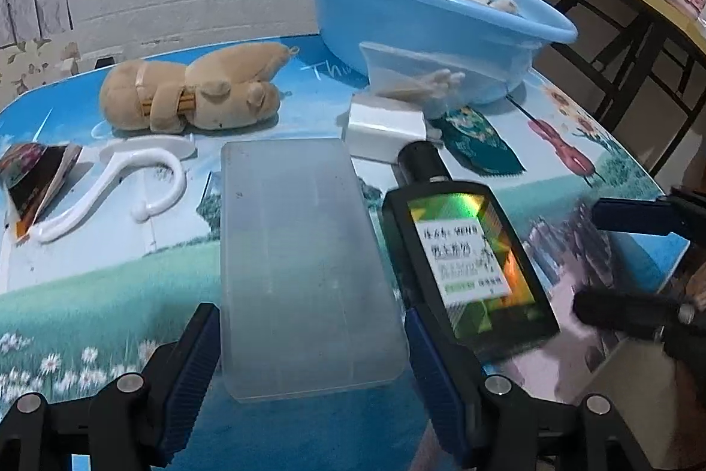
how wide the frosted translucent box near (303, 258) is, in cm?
5.8 cm

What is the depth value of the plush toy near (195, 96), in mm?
189 mm

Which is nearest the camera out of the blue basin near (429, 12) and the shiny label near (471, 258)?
the shiny label

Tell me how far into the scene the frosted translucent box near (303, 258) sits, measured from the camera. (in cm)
12.5 cm

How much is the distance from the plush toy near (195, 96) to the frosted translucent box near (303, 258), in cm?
11.9 cm

